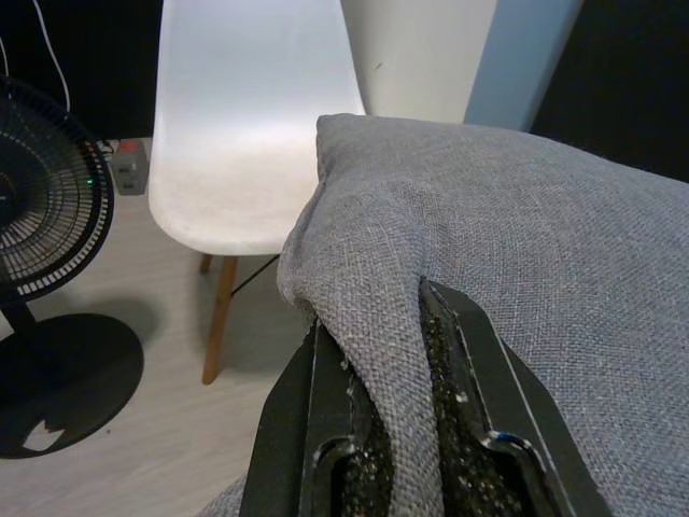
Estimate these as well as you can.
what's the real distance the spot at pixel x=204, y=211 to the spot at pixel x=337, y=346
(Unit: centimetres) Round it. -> About 68 cm
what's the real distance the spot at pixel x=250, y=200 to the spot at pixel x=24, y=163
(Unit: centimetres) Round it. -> About 33 cm
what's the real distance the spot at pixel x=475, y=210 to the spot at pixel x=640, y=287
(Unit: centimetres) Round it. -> About 5 cm
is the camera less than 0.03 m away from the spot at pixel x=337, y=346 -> No
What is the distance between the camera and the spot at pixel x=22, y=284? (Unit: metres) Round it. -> About 0.66 m
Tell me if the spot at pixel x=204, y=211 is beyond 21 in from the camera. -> Yes
